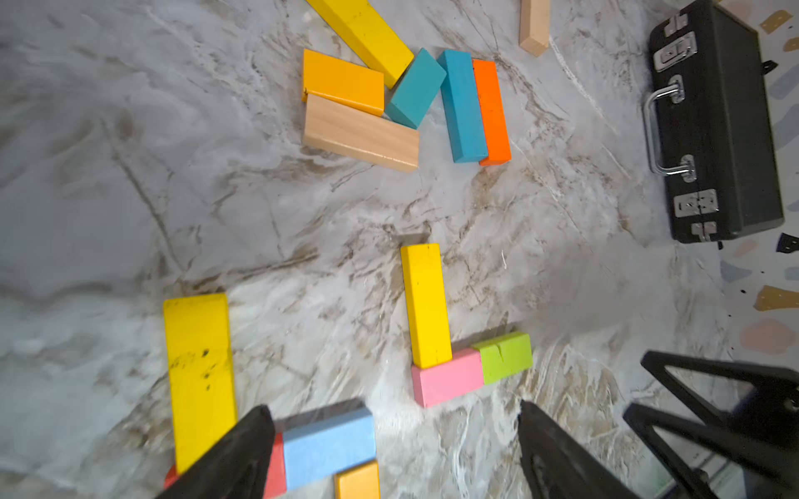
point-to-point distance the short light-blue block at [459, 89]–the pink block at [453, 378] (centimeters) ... 23
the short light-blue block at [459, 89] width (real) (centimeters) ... 3
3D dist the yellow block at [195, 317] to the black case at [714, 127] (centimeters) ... 59
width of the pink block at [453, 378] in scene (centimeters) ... 3
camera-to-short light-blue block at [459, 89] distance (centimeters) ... 25
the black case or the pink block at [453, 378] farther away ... black case
